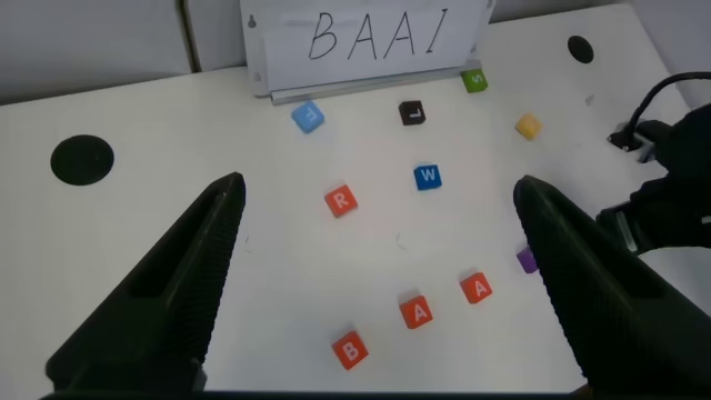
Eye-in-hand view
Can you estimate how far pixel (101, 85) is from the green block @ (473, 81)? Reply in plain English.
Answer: The Euclidean distance from the green block @ (473, 81) to pixel (101, 85) measures 49.9 centimetres.
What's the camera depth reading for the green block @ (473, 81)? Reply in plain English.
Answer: From the viewpoint of this photo, the green block @ (473, 81) is 54.3 centimetres away.
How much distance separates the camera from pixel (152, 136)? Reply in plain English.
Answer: The depth of pixel (152, 136) is 41.4 centimetres.
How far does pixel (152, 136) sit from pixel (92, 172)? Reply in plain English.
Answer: The Euclidean distance from pixel (92, 172) to pixel (152, 136) measures 7.3 centimetres.
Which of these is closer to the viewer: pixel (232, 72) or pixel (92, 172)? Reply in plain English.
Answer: In the comparison between pixel (232, 72) and pixel (92, 172), the closer to the camera is pixel (92, 172).
